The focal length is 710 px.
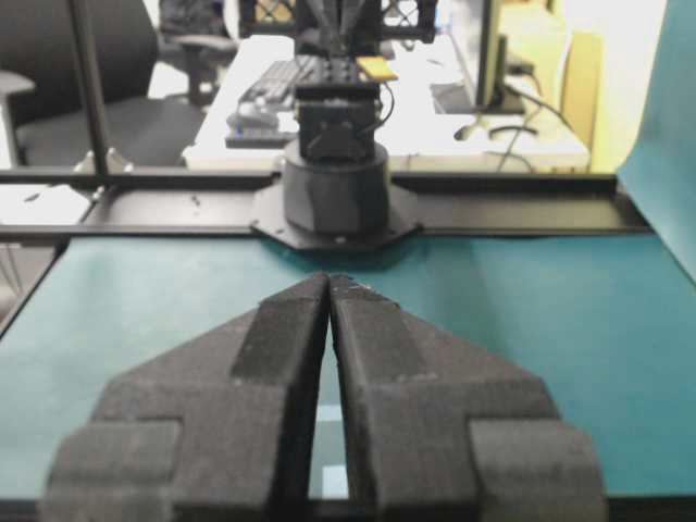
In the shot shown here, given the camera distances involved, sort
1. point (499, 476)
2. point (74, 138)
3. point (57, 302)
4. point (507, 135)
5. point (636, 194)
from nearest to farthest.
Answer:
point (499, 476) < point (57, 302) < point (636, 194) < point (507, 135) < point (74, 138)

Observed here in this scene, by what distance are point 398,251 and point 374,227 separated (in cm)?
3.8

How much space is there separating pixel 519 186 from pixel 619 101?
70.6 cm

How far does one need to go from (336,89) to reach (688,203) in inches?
15.07

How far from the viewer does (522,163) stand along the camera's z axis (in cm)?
112.9

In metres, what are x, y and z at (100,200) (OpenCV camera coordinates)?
(-0.308, -0.090, 0.895)

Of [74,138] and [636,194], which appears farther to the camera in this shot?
[74,138]

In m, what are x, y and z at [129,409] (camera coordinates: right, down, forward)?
(-0.026, 0.017, 0.087)

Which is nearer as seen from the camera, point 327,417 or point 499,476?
point 499,476

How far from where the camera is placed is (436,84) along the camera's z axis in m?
1.42

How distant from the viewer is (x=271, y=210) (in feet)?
2.73

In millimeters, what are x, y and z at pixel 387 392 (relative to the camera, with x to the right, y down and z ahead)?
(6, 15, 89)

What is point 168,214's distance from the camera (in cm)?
86.4

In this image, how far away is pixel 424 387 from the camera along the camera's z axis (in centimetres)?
9.0

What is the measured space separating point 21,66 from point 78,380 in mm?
1636

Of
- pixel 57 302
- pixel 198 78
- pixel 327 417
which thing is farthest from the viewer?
pixel 198 78

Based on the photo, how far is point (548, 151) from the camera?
3.712 ft

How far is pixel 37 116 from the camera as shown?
2024 mm

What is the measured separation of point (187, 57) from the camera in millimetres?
2167

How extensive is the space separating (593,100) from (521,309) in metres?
1.08

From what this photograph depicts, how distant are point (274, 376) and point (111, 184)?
89.3 cm

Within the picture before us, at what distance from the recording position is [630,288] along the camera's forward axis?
73.6 cm

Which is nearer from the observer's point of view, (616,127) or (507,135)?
(507,135)
